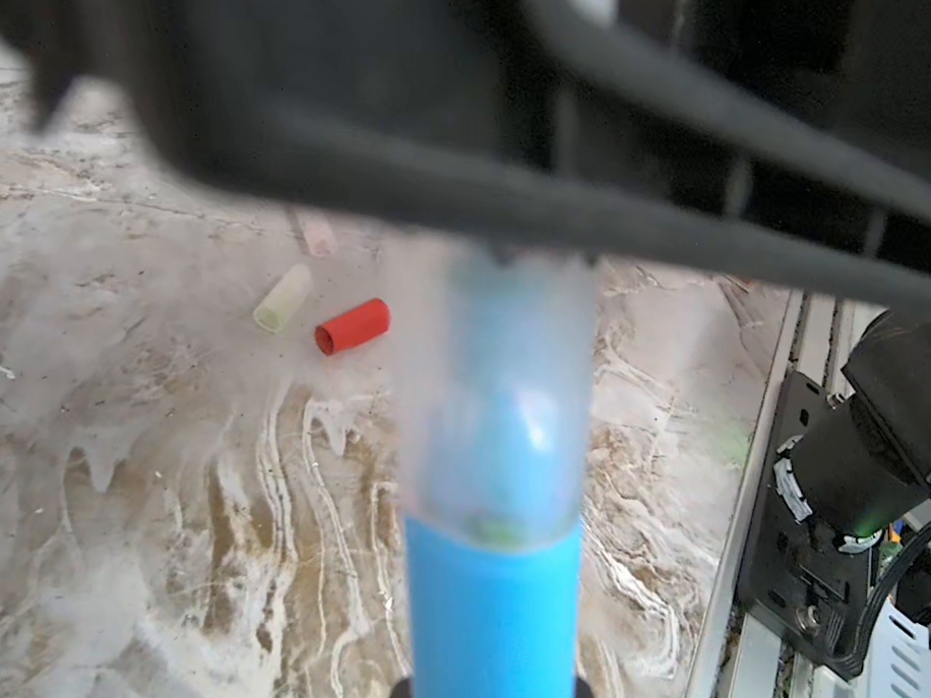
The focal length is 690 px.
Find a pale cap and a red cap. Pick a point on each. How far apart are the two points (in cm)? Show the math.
Pale cap: pixel (283, 299), depth ~ 35.3 cm
Red cap: pixel (352, 326), depth ~ 34.8 cm
Difference in the image plane ~ 3.9 cm
Depth difference = 35.3 - 34.8 = 0.5 cm
Straight-line distance = sqrt(difference in the image plane**2 + depth difference**2) = sqrt(3.9**2 + 0.5**2) = 3.9 cm
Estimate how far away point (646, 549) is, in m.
0.352
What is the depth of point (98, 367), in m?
0.290
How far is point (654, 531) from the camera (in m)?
0.360
